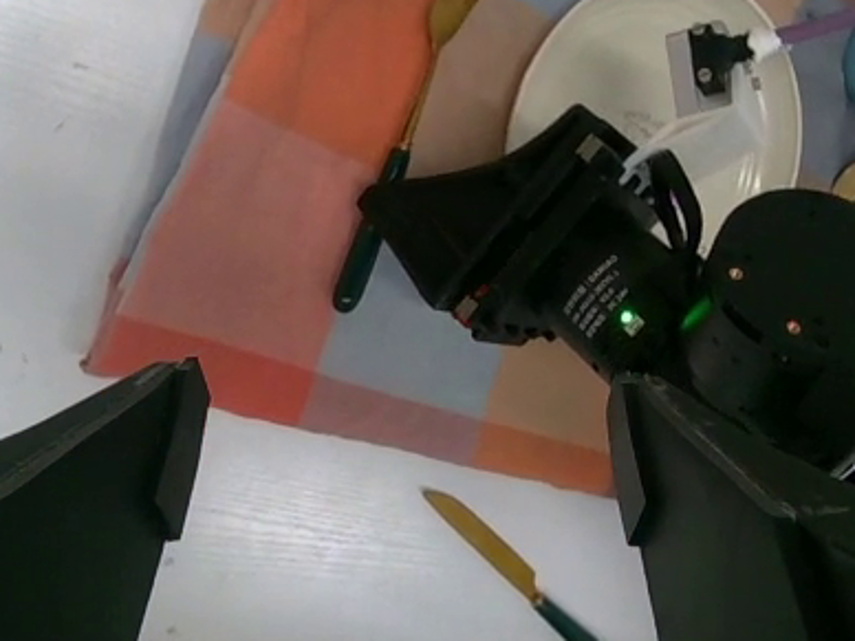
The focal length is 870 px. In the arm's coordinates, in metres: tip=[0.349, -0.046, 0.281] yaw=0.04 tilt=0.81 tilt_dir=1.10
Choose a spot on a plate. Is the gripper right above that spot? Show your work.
Plate: at (600, 58)
Going straight down, the gripper lands at: (155, 226)
Offset right in the picture ≈ 0.233 m
Offset up in the picture ≈ 0.077 m
Picture right, in the arm's axes = (cos(yaw), sin(yaw)) = (cos(0.04), sin(0.04)) = (0.999, 0.040)
Picture up, in the arm's axes = (-sin(yaw), cos(yaw)) = (-0.040, 0.999)
Move = offset right × picture right + offset up × picture up = 0.233 × (0.999, 0.040) + 0.077 × (-0.040, 0.999) = (0.230, 0.086) m
Target = tip + move = (0.349, -0.046) + (0.230, 0.086) = (0.579, 0.040) m
Distance to move = √(0.230² + 0.086²) = 0.246 m
Lined up (within 0.02 m)? 0.246 ≥ 0.02, so no
